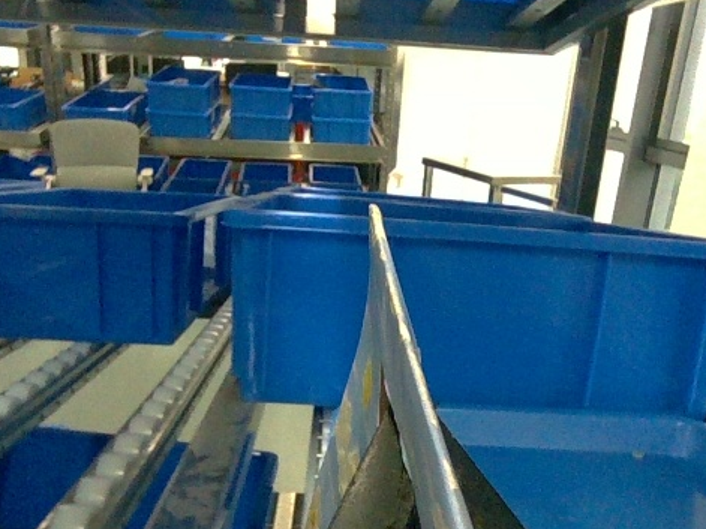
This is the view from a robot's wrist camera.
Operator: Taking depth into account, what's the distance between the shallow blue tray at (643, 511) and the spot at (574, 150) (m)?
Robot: 0.695
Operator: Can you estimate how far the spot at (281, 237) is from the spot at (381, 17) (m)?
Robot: 0.665
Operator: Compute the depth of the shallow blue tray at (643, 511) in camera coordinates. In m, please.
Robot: 0.422
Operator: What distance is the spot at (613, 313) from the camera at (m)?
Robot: 0.519
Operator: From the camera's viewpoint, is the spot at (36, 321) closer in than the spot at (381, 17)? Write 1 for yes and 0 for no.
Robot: 1
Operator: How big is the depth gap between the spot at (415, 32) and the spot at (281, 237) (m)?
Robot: 0.544
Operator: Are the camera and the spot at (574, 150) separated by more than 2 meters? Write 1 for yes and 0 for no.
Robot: 0
